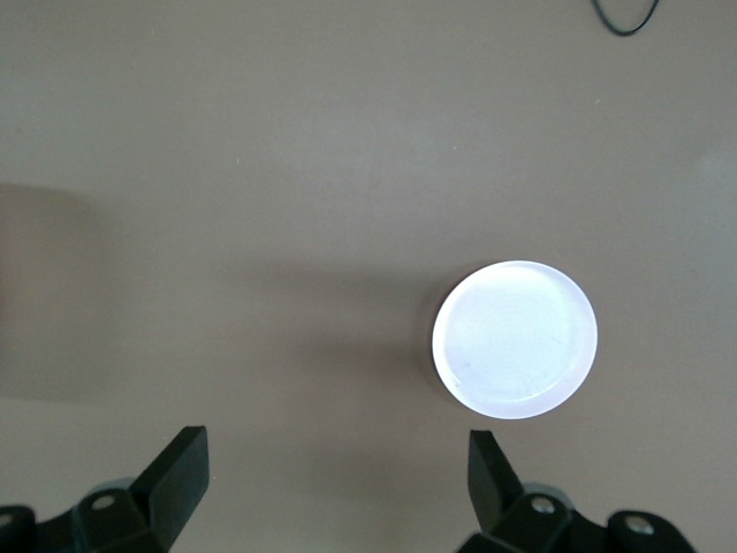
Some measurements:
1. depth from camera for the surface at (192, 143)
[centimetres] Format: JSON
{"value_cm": 48.9}
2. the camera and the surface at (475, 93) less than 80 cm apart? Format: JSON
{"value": true}
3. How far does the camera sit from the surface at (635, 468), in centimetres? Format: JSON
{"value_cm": 53.8}
